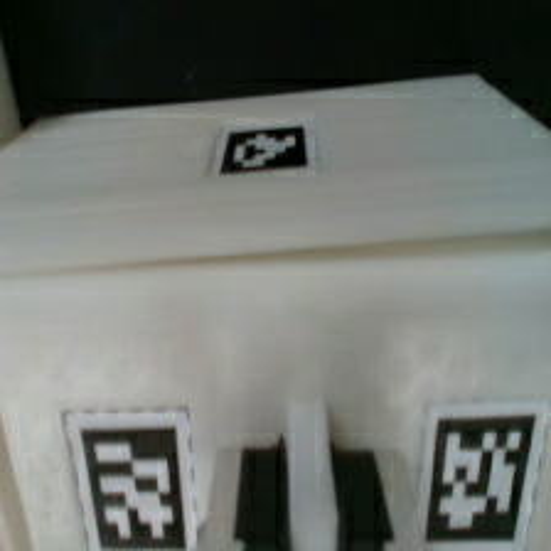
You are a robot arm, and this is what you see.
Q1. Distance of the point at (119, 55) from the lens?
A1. 0.118m

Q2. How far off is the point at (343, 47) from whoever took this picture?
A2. 0.117m

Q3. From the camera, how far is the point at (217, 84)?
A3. 0.120m

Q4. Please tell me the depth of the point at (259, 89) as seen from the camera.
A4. 0.121m

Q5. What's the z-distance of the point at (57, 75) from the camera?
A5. 0.120m

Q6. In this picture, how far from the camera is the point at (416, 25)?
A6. 0.116m

